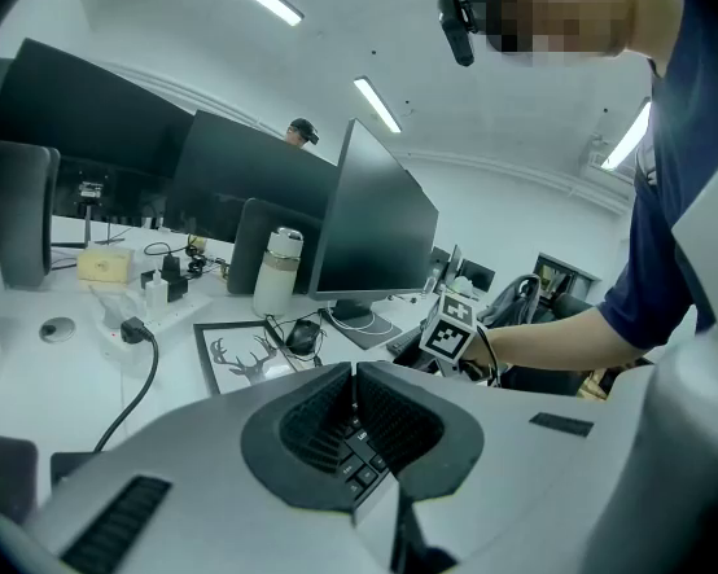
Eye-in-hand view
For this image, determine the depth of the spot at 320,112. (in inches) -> 106.0 in from the camera.
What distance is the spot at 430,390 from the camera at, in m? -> The camera is 0.078 m from the spot at 430,390.
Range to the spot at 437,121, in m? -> The depth is 2.643 m.
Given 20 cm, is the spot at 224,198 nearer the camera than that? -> Nope.
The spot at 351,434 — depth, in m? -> 0.224 m from the camera.
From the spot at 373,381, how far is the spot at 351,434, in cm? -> I get 19.7 cm.
